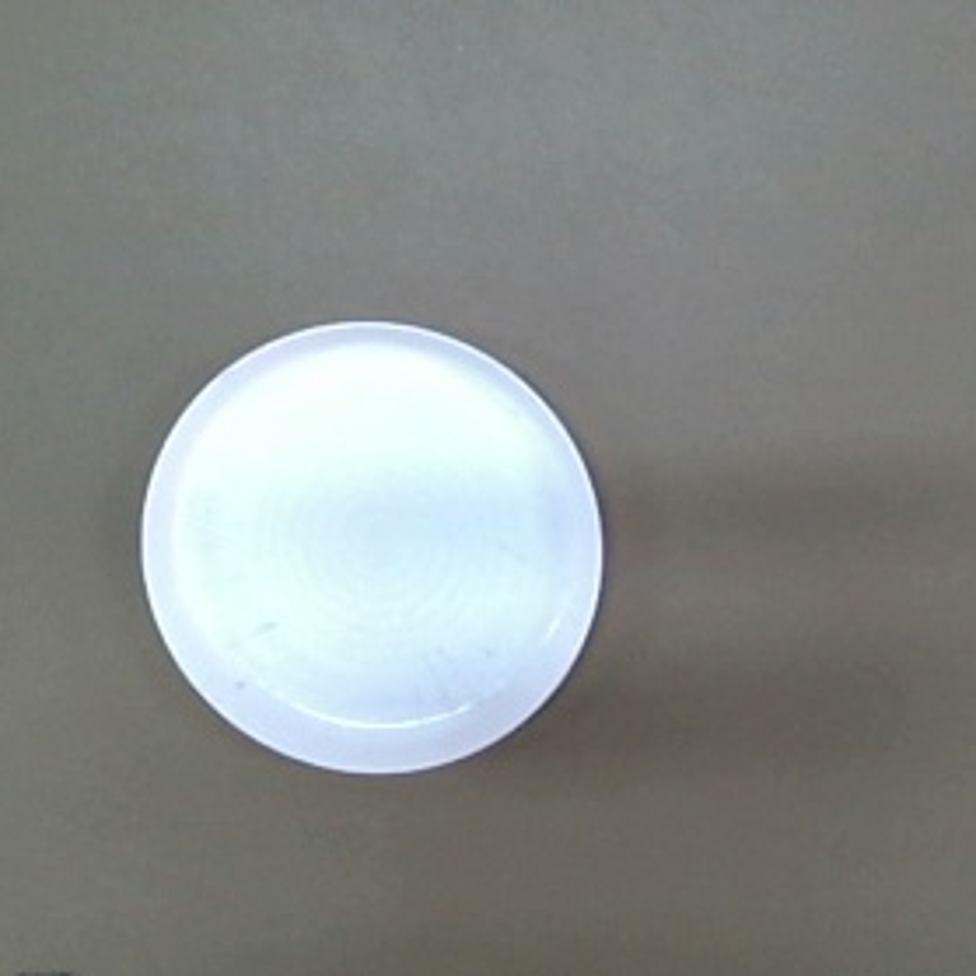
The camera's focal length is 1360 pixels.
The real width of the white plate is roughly 7 in.
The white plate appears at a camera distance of 22 in.
